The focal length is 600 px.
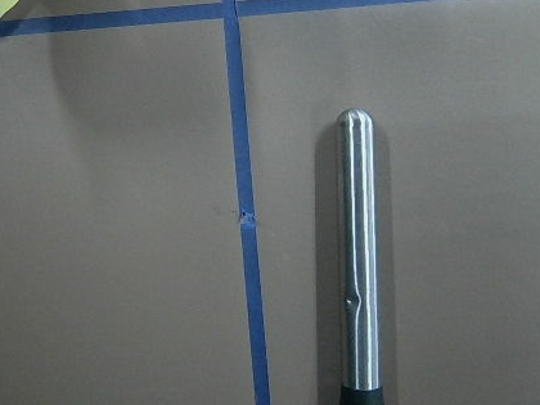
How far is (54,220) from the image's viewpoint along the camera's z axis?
0.375 meters

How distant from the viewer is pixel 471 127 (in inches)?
15.53

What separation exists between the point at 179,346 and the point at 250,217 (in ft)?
0.313

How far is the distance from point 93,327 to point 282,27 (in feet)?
0.747

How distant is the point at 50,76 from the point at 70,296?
0.141m

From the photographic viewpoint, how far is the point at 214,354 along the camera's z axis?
39.2 centimetres

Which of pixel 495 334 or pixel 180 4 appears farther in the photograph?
pixel 495 334

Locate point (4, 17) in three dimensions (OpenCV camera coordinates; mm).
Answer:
(-167, -117, 360)

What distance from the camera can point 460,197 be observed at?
15.66 inches

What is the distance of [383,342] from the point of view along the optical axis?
1.318 feet

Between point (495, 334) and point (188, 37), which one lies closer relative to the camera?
point (188, 37)

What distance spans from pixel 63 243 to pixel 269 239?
0.434 feet

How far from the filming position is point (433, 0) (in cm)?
38.5

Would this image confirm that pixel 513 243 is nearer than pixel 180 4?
No

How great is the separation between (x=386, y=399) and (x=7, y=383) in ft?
0.811

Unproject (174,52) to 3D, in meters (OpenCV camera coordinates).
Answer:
(-0.061, -0.095, 0.372)

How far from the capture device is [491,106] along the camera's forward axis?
0.394 meters

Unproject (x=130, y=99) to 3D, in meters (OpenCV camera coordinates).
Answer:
(-0.089, -0.065, 0.372)

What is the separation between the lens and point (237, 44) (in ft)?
1.232

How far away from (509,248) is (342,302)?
11.5cm

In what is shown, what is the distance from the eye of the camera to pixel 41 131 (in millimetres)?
369
